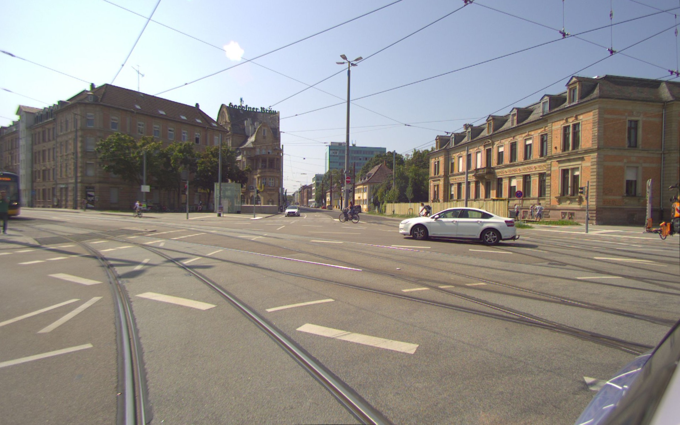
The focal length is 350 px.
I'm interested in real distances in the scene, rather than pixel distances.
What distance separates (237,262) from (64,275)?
3398mm

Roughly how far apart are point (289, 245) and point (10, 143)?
9235 centimetres

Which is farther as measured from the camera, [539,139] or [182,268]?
[539,139]

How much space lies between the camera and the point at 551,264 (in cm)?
913

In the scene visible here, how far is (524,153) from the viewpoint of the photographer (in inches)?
1638

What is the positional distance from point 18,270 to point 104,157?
48287 mm

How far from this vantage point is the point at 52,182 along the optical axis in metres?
59.1

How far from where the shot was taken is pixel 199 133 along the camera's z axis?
66.6 metres

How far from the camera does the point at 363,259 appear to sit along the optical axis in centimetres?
933

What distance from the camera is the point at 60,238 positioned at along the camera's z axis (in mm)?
13515

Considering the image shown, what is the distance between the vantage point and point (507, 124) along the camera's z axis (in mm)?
46211

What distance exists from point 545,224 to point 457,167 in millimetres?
28790

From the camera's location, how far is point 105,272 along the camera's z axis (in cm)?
747

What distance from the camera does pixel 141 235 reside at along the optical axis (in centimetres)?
1514

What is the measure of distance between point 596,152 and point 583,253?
85.2 feet

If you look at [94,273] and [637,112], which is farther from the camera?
[637,112]

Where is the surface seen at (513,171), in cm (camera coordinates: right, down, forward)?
(2211, -442, 4364)

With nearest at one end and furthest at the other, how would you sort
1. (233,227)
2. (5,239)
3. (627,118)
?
1. (5,239)
2. (233,227)
3. (627,118)

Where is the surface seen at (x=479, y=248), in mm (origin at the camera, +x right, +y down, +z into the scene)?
(4922, 1320, 12064)

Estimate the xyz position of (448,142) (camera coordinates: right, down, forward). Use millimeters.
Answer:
(19932, -11255, 62065)

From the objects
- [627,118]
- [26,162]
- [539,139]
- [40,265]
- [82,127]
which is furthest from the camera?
[26,162]

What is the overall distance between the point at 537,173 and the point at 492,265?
3654cm
